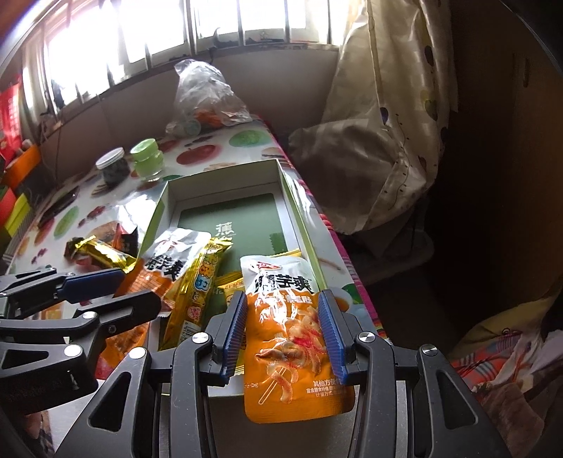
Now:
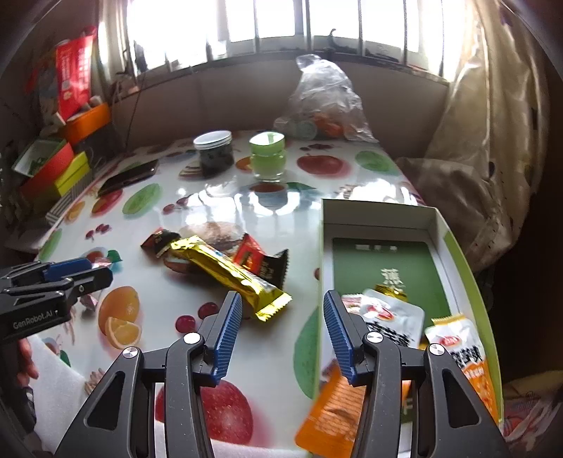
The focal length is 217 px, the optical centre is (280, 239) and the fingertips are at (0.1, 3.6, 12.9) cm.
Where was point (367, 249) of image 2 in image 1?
[213, 211]
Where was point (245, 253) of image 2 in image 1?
[116, 237]
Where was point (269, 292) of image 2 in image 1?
[124, 261]
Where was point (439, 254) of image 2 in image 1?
[284, 200]
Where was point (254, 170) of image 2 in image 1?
[139, 175]
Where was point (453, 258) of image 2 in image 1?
[289, 198]
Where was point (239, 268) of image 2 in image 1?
[112, 250]
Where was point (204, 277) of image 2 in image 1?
[99, 264]
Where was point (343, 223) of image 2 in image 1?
[194, 196]
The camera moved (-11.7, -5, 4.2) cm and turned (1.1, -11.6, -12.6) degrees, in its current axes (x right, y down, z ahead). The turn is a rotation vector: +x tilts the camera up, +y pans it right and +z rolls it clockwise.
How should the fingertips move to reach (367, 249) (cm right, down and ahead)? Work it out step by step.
Same point in image 1: (213, 211)
Lens distortion: too large to triangulate
Depth by eye ≈ 21.6 cm
Right of the camera ≈ 9.2 cm
Down from the camera ≈ 1.0 cm
Offset = (right, down, depth) - fingertips = (9.2, 1.0, 21.6) - (0.1, 3.6, 12.9) = (9.1, -2.6, 8.7) cm
Would the fingertips close on that exact spot? no
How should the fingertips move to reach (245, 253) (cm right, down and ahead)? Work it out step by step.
Same point in image 1: (116, 237)
Lens distortion: too large to triangulate
Depth by eye ≈ 20.6 cm
Right of the camera = (x - centre x) * depth / focal length = (245 - 280) * 20.6 / 217 = -3.3 cm
Down from the camera = (y - centre y) * depth / focal length = (253 - 239) * 20.6 / 217 = 1.3 cm
Offset = (right, down, depth) - fingertips = (-3.3, 1.3, 20.6) - (0.1, 3.6, 12.9) = (-3.4, -2.3, 7.7) cm
Would the fingertips close on that exact spot? no
